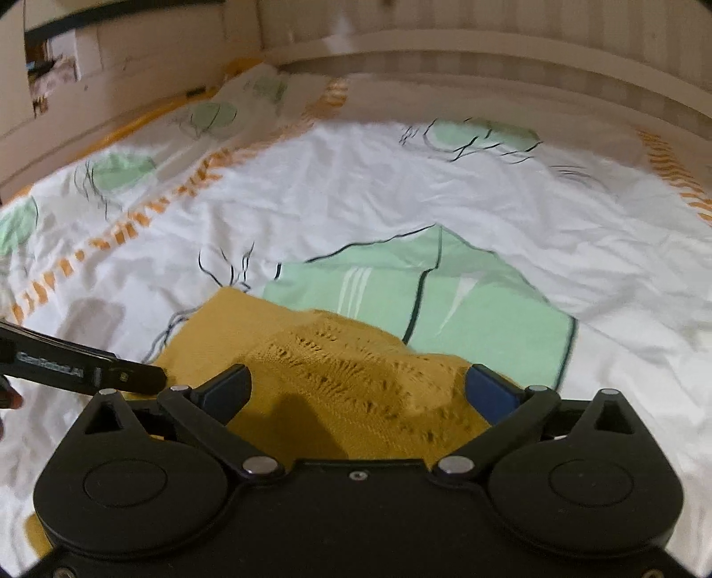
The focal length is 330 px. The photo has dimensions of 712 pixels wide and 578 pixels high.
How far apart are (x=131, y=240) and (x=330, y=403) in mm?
375

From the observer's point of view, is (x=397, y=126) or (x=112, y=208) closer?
(x=112, y=208)

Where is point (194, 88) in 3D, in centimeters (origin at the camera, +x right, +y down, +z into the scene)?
(-53.4, -65.2, 82.1)

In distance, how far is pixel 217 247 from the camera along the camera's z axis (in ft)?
1.05

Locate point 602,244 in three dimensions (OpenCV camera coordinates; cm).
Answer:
(22.5, -4.4, 24.8)

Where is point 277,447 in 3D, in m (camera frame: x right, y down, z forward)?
(-0.037, 0.068, 0.131)

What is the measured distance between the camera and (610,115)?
558 mm

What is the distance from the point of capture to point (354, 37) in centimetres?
79.5

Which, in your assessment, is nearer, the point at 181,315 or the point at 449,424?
the point at 449,424

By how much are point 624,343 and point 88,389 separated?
0.961 ft

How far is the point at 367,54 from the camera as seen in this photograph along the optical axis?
83.9 centimetres

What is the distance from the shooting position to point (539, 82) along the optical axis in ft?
2.20

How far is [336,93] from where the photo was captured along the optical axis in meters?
0.80

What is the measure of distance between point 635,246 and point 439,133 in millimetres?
429

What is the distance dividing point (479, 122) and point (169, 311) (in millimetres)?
664

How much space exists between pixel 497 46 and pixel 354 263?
81.8cm

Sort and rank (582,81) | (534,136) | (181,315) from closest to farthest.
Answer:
(181,315), (534,136), (582,81)

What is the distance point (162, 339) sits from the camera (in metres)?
0.22

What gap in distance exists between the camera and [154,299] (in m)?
0.26

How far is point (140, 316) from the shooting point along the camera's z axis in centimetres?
24.1

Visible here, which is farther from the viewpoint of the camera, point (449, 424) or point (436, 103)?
point (436, 103)

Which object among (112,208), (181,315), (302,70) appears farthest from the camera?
(302,70)

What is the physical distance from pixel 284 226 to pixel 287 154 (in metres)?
0.24
